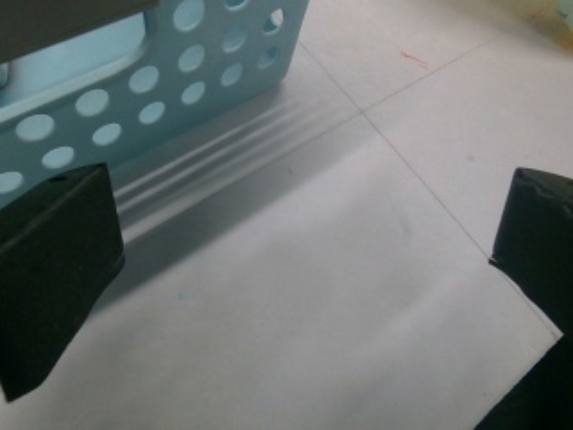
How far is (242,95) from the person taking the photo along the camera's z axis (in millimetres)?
147

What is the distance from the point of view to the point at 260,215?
0.446 feet

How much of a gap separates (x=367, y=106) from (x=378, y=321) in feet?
0.285

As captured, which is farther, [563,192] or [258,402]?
[258,402]

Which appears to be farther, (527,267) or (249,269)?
(249,269)

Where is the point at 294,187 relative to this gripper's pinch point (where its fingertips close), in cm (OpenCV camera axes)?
(0.0, -0.6, 3.5)

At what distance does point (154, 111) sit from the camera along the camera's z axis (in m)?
0.121

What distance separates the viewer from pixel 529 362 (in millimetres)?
130

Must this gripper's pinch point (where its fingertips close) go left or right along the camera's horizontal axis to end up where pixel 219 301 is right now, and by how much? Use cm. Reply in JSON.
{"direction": "left", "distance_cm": 2.4}

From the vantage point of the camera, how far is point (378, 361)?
12.3cm

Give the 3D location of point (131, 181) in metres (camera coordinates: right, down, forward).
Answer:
(-0.054, -0.011, 0.133)

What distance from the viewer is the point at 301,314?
0.125 m

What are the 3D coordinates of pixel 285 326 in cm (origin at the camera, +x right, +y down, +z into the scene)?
(0.0, 3.5, 12.3)

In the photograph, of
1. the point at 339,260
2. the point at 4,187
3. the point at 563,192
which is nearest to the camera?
the point at 563,192

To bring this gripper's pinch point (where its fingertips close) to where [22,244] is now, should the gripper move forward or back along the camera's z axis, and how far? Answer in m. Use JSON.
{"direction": "back", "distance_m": 0.050}

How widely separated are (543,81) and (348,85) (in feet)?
0.319

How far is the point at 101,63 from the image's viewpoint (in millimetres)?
147

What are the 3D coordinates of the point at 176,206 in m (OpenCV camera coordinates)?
(-0.038, -0.003, 0.133)

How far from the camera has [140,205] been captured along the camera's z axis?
0.131 m

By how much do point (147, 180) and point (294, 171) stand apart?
0.052 meters

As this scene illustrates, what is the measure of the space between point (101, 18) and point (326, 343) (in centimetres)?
10.3

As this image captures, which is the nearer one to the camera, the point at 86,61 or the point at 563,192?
the point at 563,192

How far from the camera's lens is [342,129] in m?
0.155

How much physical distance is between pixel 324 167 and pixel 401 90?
5.4 centimetres

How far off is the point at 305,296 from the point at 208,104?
0.243 feet

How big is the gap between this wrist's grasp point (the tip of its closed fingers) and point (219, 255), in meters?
0.037

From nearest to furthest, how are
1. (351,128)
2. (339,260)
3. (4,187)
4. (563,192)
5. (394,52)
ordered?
(563,192) → (4,187) → (339,260) → (351,128) → (394,52)
